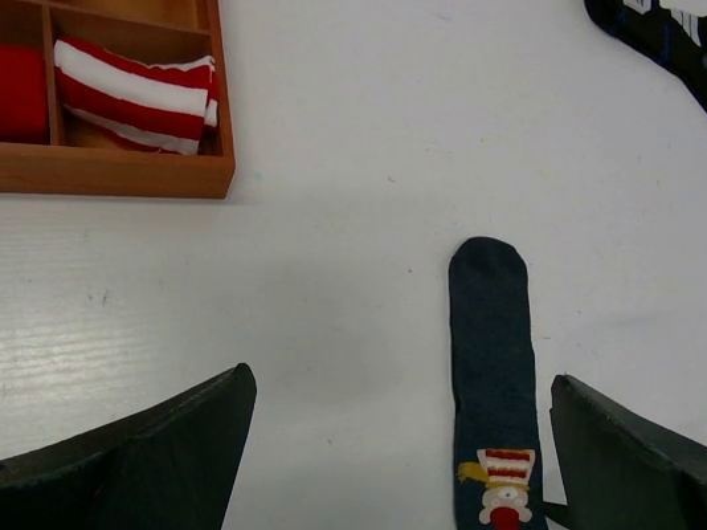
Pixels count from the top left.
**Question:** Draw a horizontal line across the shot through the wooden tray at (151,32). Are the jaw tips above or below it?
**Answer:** In the shot, the jaw tips are below the wooden tray at (151,32).

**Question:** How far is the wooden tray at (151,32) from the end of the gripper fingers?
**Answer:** Something like 28.6 cm.

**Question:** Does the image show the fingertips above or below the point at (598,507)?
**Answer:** The fingertips appear above the point at (598,507) in the image.

